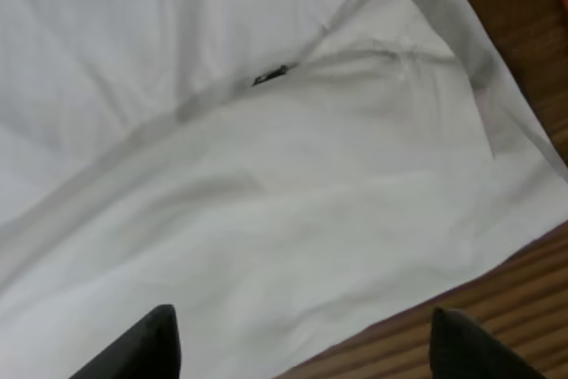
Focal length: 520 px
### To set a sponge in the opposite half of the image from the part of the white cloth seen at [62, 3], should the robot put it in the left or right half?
Right.

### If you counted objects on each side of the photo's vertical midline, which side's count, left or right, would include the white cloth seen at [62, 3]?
Left.

